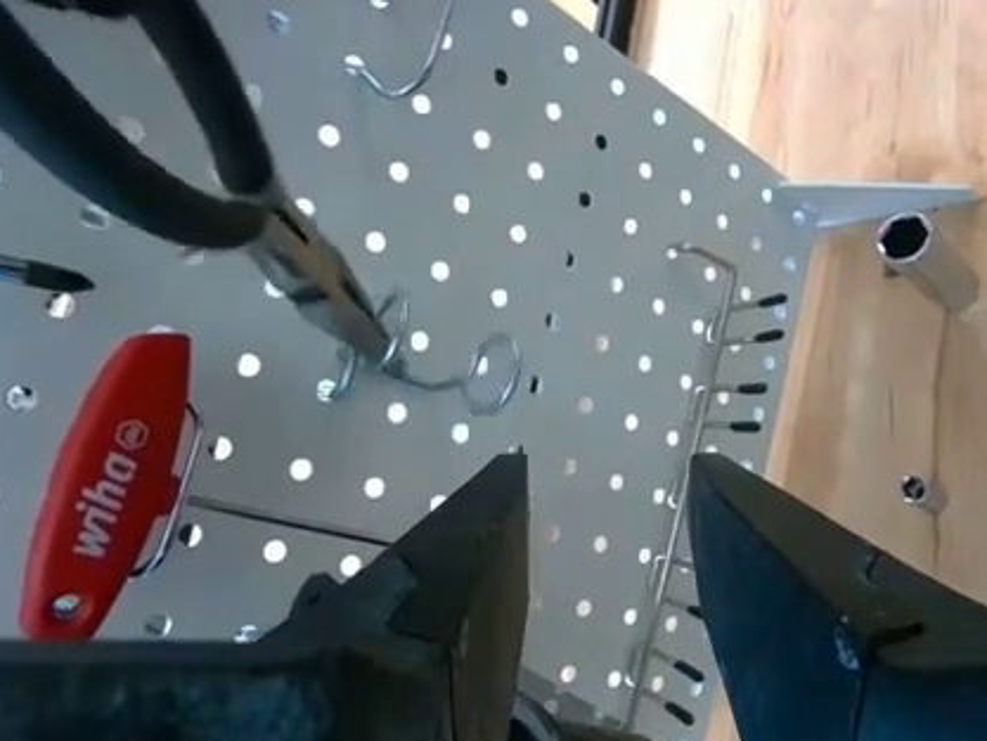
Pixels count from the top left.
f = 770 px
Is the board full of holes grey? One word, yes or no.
Yes
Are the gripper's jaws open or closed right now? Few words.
Open, holding nothing
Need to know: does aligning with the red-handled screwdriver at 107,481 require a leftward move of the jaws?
Yep.
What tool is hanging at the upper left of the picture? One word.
Pliers
